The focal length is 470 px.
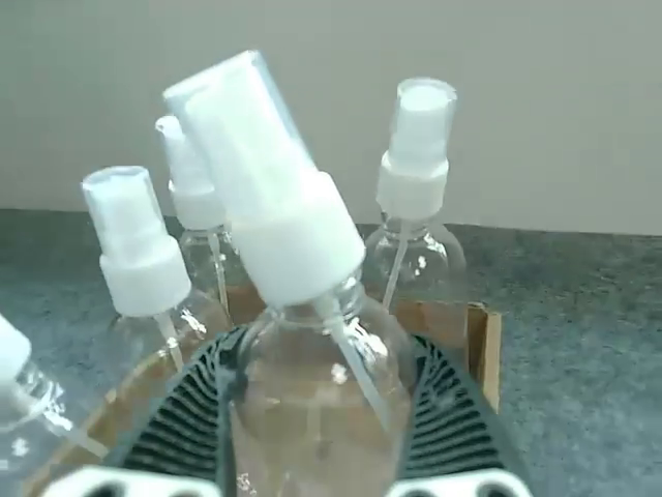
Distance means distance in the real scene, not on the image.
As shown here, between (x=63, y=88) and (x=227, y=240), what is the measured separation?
35.0 cm

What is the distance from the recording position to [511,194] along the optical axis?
1.131ft

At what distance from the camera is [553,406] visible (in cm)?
21.4

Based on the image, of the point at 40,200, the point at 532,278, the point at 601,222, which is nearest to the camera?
the point at 532,278

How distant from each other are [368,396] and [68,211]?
20.22 inches

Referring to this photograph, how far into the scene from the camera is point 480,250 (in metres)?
0.337

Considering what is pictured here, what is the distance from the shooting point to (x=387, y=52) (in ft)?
1.064

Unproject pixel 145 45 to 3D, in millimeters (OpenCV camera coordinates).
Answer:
(-160, -166, 381)

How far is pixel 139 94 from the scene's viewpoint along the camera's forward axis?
408mm

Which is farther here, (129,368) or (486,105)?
(486,105)

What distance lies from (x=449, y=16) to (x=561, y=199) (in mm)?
148

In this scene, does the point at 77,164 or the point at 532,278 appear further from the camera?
the point at 77,164

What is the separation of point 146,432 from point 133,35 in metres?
0.386

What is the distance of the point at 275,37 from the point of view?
0.344m

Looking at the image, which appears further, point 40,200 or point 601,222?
point 40,200

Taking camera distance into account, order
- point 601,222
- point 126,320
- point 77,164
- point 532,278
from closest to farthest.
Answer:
point 126,320 → point 532,278 → point 601,222 → point 77,164

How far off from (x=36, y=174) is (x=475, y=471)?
0.559 meters

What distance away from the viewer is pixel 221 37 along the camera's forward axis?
0.357 meters

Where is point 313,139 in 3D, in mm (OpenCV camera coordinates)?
(-23, -88, 375)

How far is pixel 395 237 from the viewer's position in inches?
6.71

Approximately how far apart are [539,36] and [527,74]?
0.89 inches

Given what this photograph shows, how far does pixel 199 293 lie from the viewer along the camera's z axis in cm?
15.6

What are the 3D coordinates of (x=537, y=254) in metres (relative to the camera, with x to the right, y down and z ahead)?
(0.135, 0.004, 0.323)
